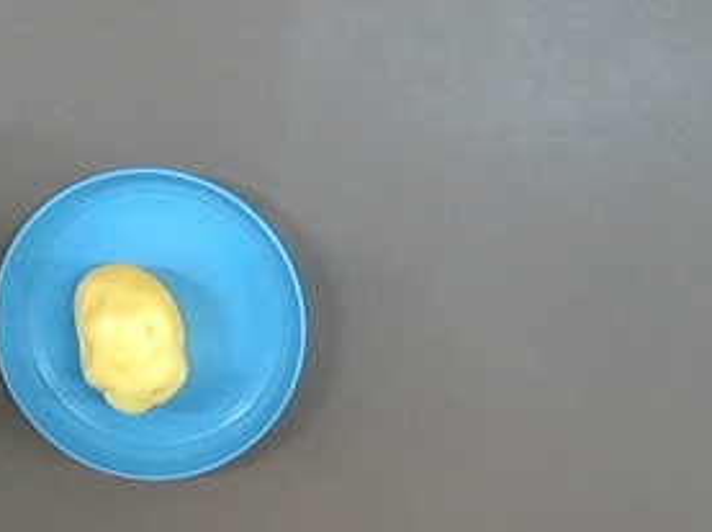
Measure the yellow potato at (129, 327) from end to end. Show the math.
Physical span ≈ 8.9 cm
Opposite edges: (125, 266), (136, 413)
Span in pixels = √((136 − 125)² + (413 − 266)²) = 147 px
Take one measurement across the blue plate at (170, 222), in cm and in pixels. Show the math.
Physical span ≈ 19.7 cm
Opposite edges: (149, 170), (149, 479)
Span in pixels = 479 − 170 = 309 px
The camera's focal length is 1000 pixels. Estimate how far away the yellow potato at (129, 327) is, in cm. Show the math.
Depth = focal length × physical span / span in pixels = 1000 × 8.9 / 147 = 60.5 cm
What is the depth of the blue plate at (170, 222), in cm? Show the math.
Depth = focal length × physical span / span in pixels = 1000 × 19.7 / 309 = 63.8 cm
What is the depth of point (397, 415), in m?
0.65
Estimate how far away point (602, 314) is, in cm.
63.0
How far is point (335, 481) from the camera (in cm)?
65.5
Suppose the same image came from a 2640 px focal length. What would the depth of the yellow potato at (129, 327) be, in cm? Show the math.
Depth = focal length × physical span / span in pixels = 2640 × 8.9 / 147 = 159.8 cm
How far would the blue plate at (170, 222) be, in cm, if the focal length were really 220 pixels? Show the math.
Depth = focal length × physical span / span in pixels = 220 × 19.7 / 309 = 14.0 cm
